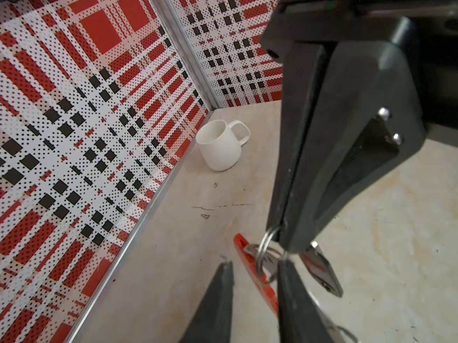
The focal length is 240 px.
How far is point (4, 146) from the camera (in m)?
0.382
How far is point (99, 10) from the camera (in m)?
0.524
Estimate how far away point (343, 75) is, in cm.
8.2
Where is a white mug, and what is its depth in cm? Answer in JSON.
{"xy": [223, 146], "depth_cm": 54.1}
